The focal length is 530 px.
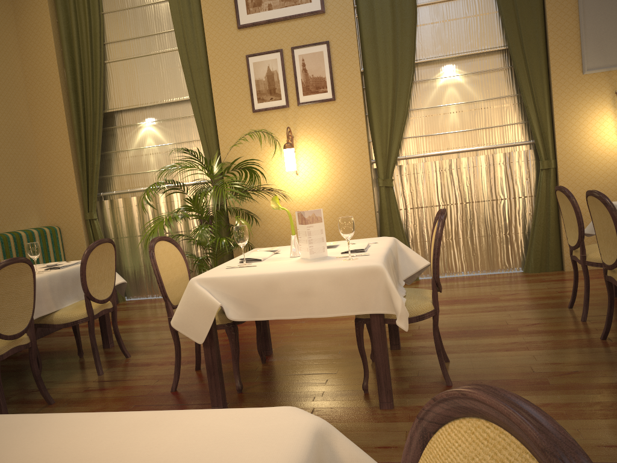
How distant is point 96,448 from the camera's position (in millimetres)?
964

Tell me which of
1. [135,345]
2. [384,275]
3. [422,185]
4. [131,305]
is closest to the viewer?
[384,275]

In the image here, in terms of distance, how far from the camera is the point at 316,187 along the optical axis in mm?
5815

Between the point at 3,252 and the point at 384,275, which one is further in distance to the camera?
the point at 3,252

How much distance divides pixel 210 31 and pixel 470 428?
5.94 m

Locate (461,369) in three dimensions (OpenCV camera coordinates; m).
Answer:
(0.89, 0.81, 3.12)

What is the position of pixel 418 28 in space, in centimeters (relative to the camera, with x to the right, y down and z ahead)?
(114, -211, 553)

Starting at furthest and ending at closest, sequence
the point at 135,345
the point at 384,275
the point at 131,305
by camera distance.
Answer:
the point at 131,305
the point at 135,345
the point at 384,275

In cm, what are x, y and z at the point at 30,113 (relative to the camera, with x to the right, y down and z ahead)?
(-335, -142, 644)

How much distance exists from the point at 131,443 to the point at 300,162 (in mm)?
4985

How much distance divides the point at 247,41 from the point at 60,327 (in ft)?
11.7

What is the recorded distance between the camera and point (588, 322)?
370cm

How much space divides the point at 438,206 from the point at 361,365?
283cm

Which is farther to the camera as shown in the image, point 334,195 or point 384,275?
point 334,195

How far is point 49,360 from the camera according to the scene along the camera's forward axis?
4.32m

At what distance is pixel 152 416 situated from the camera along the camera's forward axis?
1.08 meters

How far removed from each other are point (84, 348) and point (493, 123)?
14.8ft

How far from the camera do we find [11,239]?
5.73 meters

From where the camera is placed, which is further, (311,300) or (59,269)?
(59,269)

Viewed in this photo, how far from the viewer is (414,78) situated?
5695 mm

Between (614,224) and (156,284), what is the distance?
201 inches

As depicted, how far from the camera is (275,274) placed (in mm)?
2709

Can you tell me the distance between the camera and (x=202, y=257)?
5.69m
